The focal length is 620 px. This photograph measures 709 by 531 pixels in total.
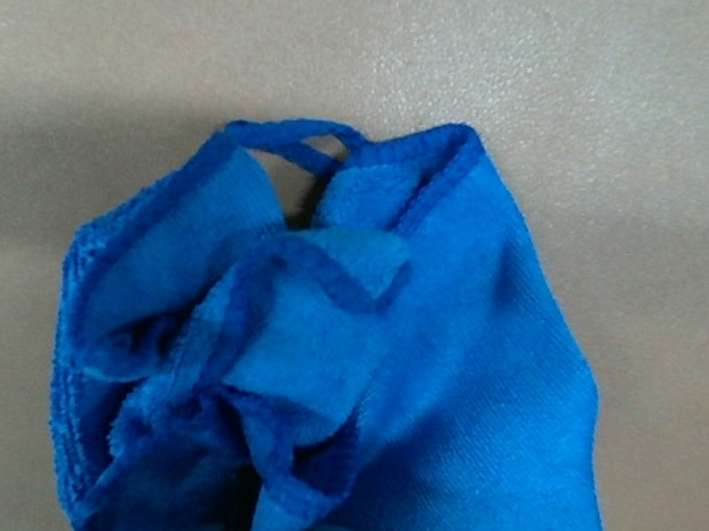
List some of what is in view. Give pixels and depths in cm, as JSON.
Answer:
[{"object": "wad", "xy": [325, 352], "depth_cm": 13.0}]

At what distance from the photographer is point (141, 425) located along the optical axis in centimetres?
12.4

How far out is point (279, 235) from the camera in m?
0.13

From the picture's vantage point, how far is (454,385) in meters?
0.14

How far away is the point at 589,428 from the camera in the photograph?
0.497 feet

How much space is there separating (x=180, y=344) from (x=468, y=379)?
6.7 cm

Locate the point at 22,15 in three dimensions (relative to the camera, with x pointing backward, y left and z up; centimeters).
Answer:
(-13.8, 7.7, 5.9)

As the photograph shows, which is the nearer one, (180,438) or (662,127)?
(180,438)

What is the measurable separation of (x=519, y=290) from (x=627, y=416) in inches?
2.12

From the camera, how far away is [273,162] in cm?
14.9

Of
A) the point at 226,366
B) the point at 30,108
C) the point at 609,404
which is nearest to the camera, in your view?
the point at 226,366

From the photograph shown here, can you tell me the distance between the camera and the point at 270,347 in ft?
0.41

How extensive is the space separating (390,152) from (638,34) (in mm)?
65

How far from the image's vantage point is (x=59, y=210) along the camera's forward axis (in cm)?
14.8

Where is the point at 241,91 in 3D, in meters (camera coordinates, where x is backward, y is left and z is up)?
(-0.146, 0.027, 0.042)

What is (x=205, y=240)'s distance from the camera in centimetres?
13.5

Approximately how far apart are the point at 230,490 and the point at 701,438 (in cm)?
13.0

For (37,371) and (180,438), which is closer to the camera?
(180,438)
